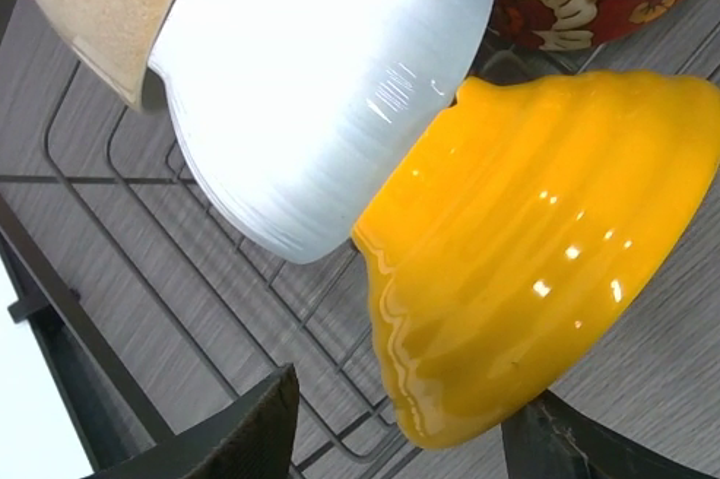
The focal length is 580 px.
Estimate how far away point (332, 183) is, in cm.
14.2
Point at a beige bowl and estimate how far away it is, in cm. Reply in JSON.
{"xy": [105, 5], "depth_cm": 15.7}
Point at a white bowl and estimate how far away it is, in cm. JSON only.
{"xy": [307, 70], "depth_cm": 13.9}
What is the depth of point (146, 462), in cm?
8.6
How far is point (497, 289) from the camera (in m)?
0.123
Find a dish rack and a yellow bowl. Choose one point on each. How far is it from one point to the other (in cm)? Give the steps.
Dish rack: at (352, 450), depth ~ 30.8 cm
Yellow bowl: at (544, 197), depth ~ 11.9 cm
Offset in the image plane ~ 11.6 cm
Depth offset = 30.8 - 11.9 = 18.9 cm
Total distance = sqrt(offset in the image plane**2 + depth offset**2) = sqrt(11.6**2 + 18.9**2) = 22.2 cm
